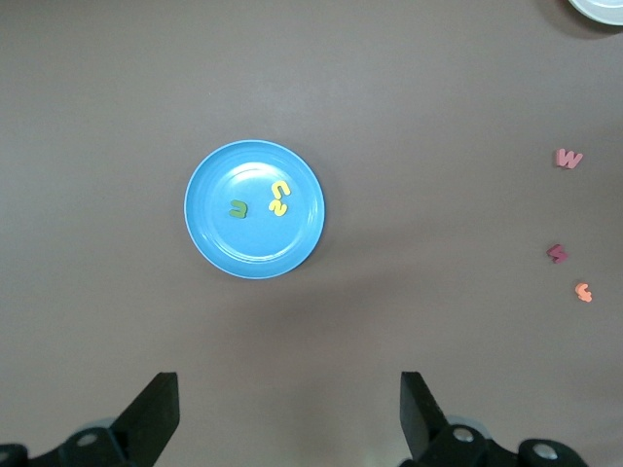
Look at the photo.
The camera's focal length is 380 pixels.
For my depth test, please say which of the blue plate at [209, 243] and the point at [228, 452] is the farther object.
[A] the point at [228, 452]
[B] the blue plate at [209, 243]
A
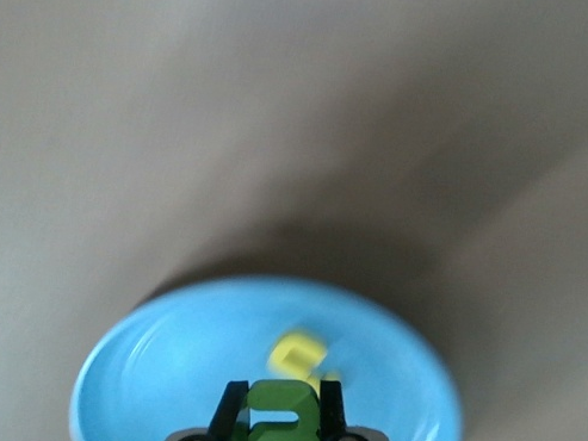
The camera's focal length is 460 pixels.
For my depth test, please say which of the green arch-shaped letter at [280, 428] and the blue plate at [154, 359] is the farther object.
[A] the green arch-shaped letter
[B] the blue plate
B
